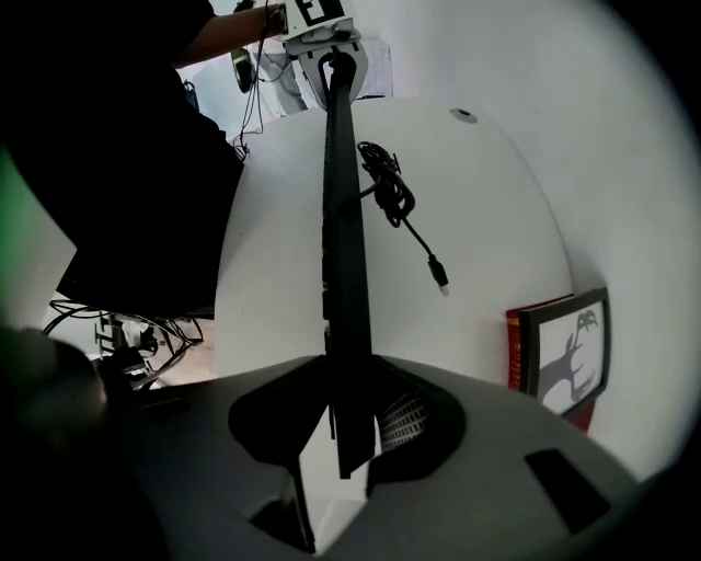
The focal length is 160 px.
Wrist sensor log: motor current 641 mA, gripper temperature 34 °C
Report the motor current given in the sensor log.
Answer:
641 mA
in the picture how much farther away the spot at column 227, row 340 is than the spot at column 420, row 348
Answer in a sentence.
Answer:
The spot at column 227, row 340 is farther by 0.042 m.
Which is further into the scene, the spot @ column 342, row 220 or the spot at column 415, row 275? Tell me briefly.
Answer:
the spot at column 415, row 275
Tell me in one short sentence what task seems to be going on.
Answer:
A gripper seems to be handling a long black bar above a white table, perhaps to move it.
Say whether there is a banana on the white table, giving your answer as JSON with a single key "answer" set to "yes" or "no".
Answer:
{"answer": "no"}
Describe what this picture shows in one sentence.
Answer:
A wide-angle view from a gripper shows a white table with a long black bar, a bundled black cable and a dark-framed picture, with a person in dark clothing on the left.
